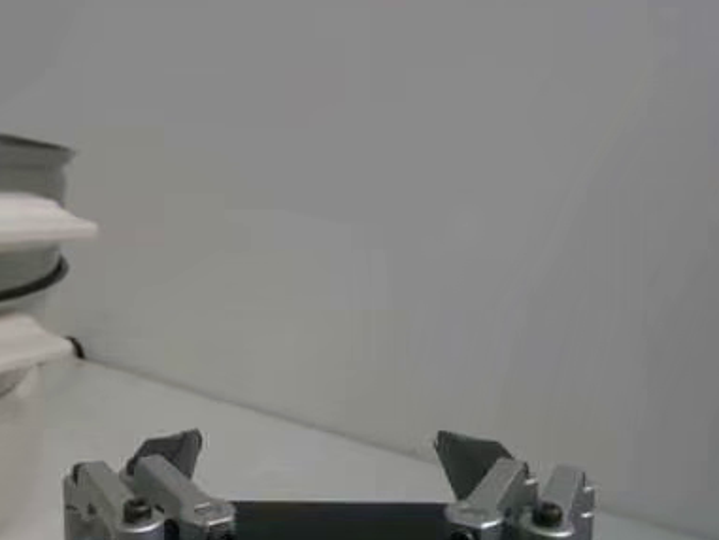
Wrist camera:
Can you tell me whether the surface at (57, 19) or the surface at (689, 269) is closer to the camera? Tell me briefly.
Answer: The surface at (689, 269) sits closer.
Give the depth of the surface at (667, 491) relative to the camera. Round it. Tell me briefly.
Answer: Estimated at 52 cm.
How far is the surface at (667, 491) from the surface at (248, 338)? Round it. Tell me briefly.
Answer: I'd say 38 cm.
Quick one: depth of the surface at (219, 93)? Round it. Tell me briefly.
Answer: I'd say 57 cm.
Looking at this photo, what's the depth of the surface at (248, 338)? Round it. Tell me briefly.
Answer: It's roughly 58 cm from the lens.
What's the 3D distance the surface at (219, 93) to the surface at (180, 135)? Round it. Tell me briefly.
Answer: ~6 cm
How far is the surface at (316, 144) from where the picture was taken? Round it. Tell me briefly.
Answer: 55 cm or so.
